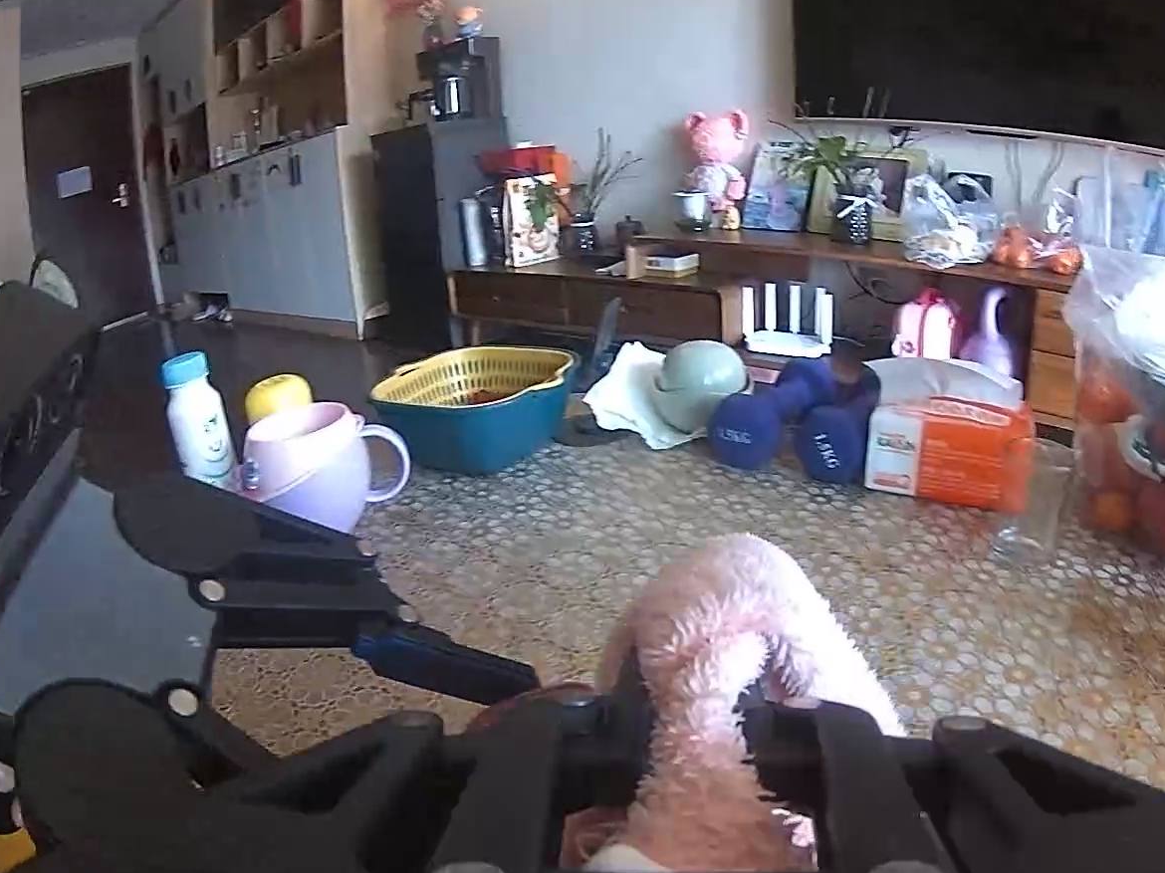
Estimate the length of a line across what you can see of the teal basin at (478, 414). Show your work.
Actual size ≈ 17.0 cm
Opposite edges: (375, 411), (564, 411)
Size in pixels = 564 − 375 = 189 px
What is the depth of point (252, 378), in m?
2.740
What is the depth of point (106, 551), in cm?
14.8
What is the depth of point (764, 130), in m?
2.045
